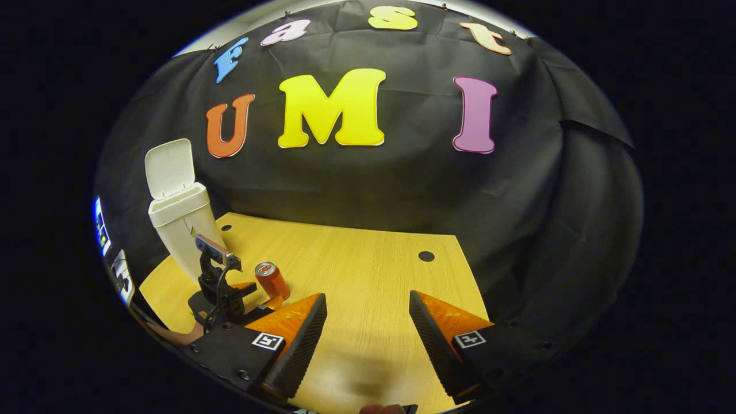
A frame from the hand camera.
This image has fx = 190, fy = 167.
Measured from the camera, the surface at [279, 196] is 646 millimetres away.
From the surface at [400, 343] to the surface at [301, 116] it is 747 millimetres.
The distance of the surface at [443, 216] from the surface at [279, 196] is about 620 millimetres.
